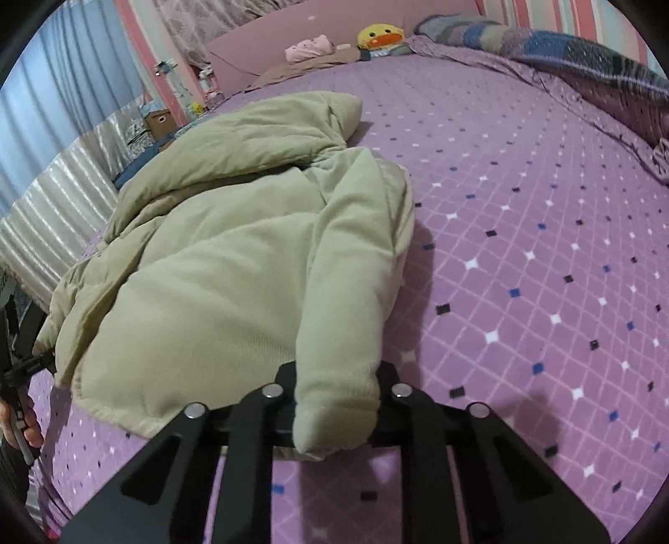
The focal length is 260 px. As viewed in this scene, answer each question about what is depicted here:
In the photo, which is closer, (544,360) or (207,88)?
(544,360)

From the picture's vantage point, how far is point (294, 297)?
139mm

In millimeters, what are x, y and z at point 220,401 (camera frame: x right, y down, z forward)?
(-57, 63, 110)

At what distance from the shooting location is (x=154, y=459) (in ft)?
0.144

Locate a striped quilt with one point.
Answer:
(586, 55)

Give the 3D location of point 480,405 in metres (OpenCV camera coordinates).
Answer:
(0.047, 0.041, 0.066)

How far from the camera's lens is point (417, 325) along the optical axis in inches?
5.73

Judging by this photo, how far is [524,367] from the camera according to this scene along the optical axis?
0.108m

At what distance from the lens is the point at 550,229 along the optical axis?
0.499 feet

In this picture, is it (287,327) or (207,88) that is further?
(207,88)

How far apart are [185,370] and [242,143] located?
0.770 feet

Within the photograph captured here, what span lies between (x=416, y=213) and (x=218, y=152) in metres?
0.219

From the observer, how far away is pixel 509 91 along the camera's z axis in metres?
0.367

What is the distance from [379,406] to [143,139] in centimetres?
235.5

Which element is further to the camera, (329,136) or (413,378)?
(329,136)

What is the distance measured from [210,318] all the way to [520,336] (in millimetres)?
176

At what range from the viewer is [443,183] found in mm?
218

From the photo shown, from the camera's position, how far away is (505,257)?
0.153 metres
